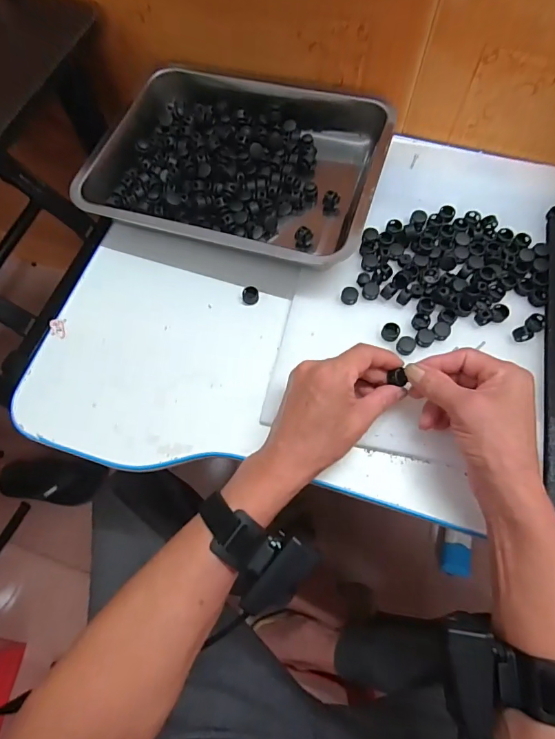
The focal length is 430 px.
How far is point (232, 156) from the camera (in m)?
0.462
